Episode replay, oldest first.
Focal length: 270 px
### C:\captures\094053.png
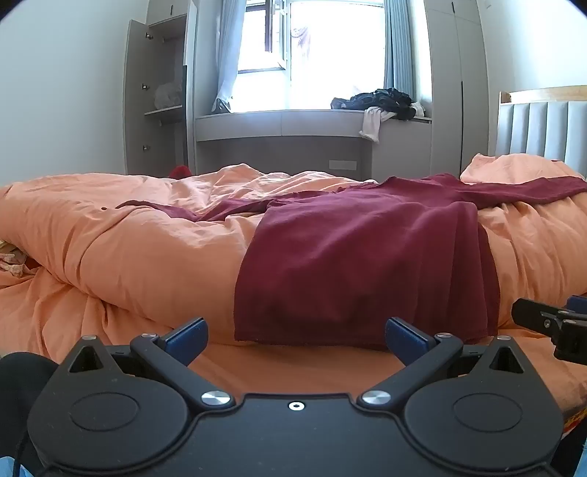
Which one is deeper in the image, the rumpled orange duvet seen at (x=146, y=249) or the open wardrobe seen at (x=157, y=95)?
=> The open wardrobe is deeper.
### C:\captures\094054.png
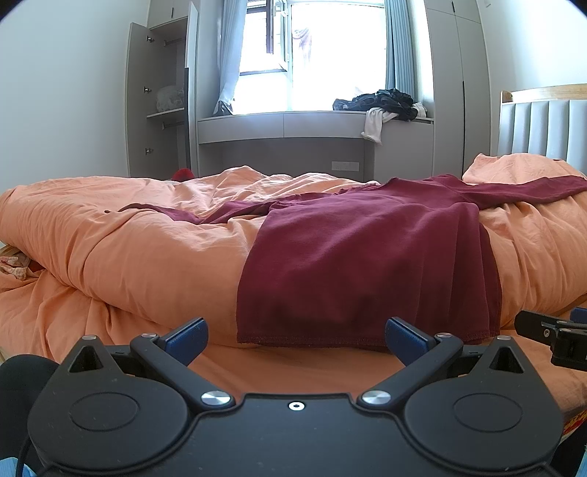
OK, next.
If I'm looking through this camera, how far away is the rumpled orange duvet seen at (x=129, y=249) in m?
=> 0.35 metres, roughly.
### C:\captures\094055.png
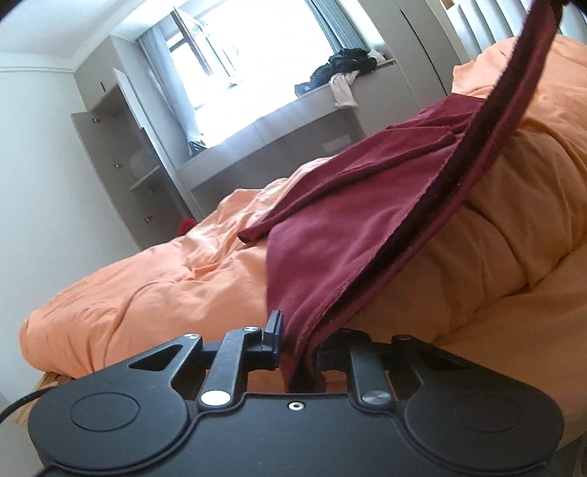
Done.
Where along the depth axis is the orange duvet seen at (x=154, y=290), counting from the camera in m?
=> That's 0.33 metres.
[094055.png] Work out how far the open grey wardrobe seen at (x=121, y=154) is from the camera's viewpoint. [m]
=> Depth: 2.00 metres.
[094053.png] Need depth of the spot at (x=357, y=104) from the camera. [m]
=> It's 1.82 metres away.
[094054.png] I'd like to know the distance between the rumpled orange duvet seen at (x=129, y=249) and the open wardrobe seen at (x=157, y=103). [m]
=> 2.32 metres
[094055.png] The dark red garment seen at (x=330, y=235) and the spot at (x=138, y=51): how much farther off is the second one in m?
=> Estimated 1.54 metres.
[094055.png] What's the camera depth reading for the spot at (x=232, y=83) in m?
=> 2.11 metres or so.
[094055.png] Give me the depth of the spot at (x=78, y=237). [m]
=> Estimated at 1.41 metres.
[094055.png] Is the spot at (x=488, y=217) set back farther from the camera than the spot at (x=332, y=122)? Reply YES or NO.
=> NO
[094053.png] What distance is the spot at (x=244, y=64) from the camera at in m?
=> The camera is 2.23 metres from the spot at (x=244, y=64).
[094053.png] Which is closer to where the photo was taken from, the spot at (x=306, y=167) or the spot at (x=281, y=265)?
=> Pretty sure it's the spot at (x=281, y=265).
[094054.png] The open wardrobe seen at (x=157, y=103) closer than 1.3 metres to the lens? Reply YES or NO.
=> NO
